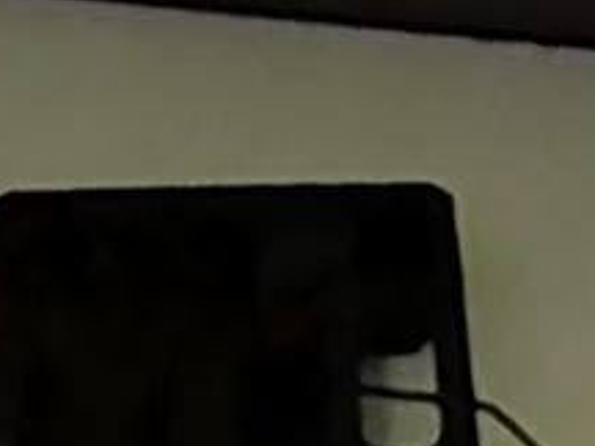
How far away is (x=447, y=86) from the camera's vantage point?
70.4cm

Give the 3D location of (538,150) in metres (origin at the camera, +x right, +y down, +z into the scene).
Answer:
(0.090, -0.027, 0.652)

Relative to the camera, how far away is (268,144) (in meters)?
0.671

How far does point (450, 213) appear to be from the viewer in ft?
2.086

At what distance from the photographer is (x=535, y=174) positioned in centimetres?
64.2

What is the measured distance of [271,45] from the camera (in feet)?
2.486

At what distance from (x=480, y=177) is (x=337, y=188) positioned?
0.052 metres

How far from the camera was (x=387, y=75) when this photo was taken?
710 millimetres

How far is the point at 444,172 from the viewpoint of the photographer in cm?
64.1

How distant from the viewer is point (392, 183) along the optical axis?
2.094 ft

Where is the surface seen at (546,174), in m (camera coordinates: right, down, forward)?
(0.091, -0.018, 0.643)

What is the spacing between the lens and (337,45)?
2.489ft

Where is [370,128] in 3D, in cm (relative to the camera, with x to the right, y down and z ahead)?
(2.8, -3.6, 66.2)
